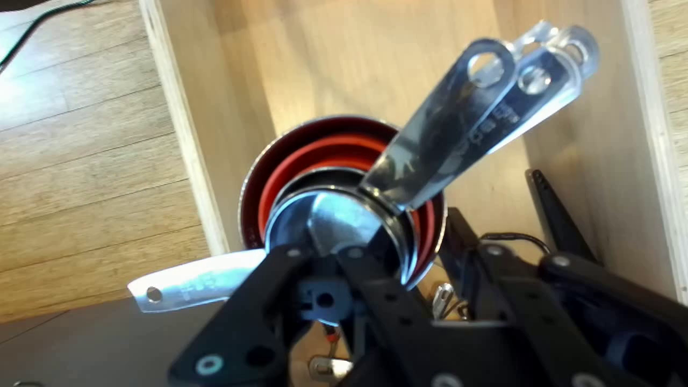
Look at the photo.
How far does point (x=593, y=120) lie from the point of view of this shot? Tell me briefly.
In this image, the depth of point (x=593, y=120) is roughly 257 mm.

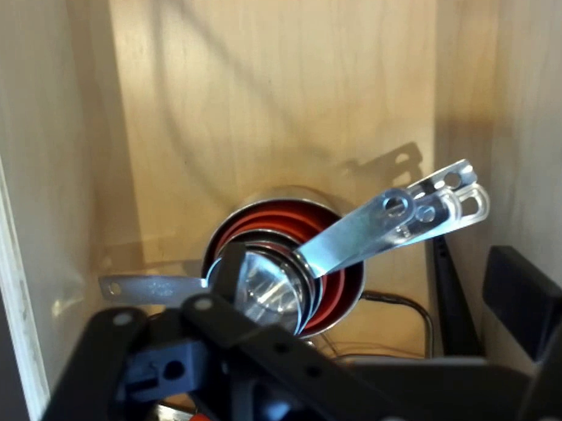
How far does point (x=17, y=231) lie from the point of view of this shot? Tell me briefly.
In this image, the depth of point (x=17, y=231) is roughly 200 mm.

